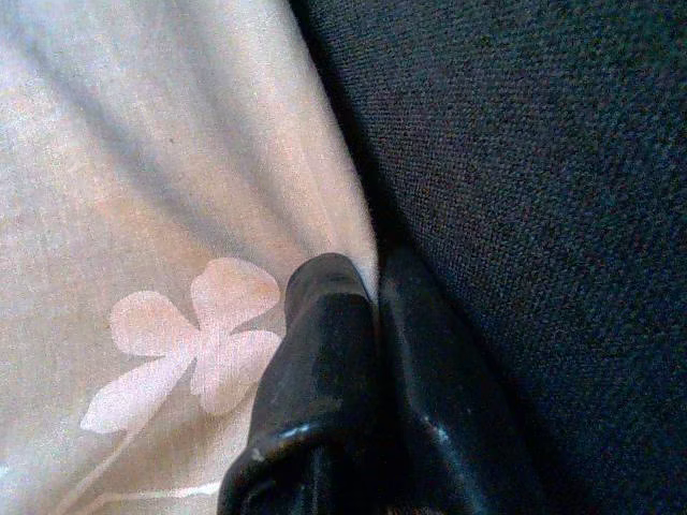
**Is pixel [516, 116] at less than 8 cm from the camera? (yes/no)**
yes

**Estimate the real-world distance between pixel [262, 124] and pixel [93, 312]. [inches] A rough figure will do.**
about 2 in

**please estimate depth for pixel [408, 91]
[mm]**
about 77 mm

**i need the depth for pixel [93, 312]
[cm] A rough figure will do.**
about 10 cm

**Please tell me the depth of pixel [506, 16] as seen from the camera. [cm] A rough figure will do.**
about 6 cm

